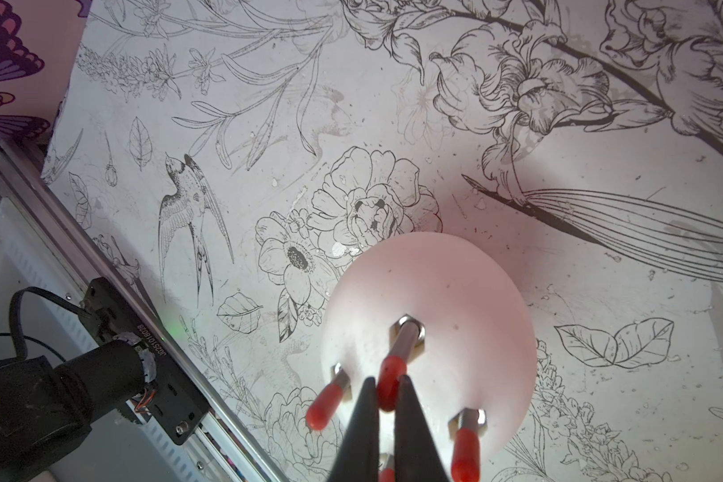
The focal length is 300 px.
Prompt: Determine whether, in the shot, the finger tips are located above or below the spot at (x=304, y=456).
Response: above

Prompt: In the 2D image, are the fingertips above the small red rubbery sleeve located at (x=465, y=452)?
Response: yes

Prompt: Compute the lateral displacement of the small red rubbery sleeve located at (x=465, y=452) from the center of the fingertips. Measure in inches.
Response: 1.1 to the right

